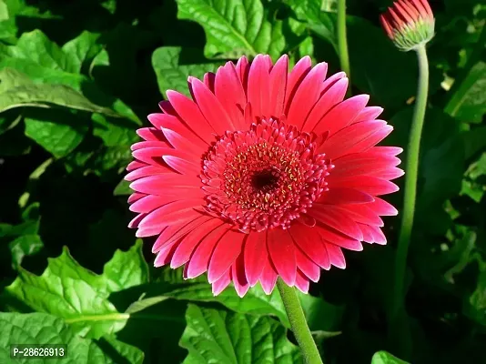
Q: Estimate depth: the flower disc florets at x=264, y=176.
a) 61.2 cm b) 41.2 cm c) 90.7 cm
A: b)
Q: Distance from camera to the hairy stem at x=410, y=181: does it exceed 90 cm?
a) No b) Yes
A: a)
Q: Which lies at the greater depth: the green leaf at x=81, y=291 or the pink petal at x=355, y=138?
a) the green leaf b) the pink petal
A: a)
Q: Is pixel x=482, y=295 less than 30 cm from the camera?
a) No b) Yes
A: a)
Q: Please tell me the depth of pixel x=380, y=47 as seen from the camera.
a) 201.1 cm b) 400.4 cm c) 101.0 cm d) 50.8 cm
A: d)
